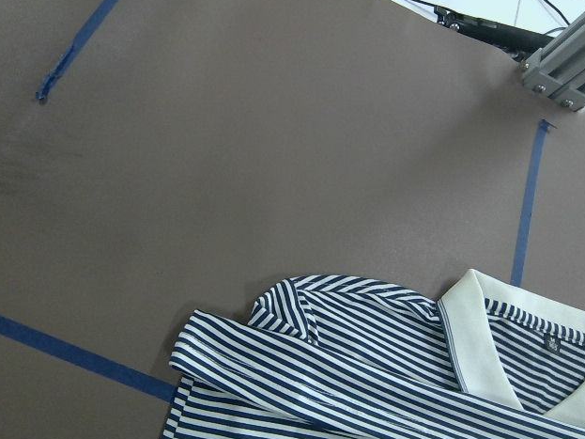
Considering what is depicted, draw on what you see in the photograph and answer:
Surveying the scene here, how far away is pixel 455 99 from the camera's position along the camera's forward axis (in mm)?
412

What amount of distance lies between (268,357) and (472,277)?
0.171 m

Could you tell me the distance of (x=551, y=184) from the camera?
1.331 ft

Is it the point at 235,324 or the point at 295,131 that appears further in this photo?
the point at 295,131

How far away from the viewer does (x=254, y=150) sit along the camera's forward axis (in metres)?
0.344

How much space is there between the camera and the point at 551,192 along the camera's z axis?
403 millimetres

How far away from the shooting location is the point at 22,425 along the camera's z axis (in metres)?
0.250

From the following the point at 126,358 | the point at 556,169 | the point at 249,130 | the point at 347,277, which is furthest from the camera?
the point at 556,169

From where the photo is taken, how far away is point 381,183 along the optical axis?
1.188 ft

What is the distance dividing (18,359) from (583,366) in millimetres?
407

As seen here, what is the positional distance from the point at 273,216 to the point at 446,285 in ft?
0.484

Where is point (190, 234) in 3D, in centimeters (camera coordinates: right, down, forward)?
(-7.3, 1.1, 31.0)

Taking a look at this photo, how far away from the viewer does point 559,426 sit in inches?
12.26

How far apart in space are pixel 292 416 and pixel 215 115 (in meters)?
0.228

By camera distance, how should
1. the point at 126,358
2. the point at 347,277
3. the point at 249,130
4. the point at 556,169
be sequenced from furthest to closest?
the point at 556,169
the point at 249,130
the point at 347,277
the point at 126,358

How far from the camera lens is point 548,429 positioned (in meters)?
0.308

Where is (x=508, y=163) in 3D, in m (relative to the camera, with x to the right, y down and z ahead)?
(0.198, -0.052, 0.402)

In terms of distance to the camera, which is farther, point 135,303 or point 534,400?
point 534,400

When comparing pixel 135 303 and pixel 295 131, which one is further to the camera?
pixel 295 131

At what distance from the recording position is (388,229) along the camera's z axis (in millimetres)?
349

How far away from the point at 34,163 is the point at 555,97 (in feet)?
1.536

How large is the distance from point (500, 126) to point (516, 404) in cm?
24.6

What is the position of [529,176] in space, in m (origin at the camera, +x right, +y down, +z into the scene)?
(0.218, -0.040, 0.403)
